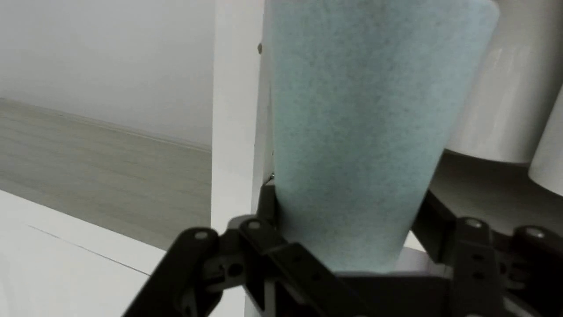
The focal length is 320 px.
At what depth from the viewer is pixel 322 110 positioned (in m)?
0.11

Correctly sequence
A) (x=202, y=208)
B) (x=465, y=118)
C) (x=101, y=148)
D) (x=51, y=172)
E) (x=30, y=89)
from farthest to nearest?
1. (x=30, y=89)
2. (x=101, y=148)
3. (x=51, y=172)
4. (x=202, y=208)
5. (x=465, y=118)

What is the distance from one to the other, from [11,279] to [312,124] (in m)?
0.57

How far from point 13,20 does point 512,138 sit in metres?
0.97

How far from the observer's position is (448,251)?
0.407 feet

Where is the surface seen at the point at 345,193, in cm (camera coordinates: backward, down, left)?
(-12.3, 1.3, -2.4)

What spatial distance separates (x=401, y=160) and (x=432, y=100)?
0.02 metres

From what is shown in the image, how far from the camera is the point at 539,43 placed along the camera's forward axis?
266mm

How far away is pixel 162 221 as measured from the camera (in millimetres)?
397

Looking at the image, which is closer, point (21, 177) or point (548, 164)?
point (548, 164)

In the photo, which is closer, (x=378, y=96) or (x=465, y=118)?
(x=378, y=96)

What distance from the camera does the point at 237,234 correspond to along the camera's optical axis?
0.393 ft

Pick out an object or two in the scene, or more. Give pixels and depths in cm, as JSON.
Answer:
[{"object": "cup", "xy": [370, 114], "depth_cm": 10.5}]

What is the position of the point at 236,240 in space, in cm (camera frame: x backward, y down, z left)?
(-11.7, 2.9, 1.7)

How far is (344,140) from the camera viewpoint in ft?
0.37

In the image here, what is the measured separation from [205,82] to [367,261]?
1.751ft

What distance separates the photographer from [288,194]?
0.14 metres

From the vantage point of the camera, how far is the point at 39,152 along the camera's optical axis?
561mm
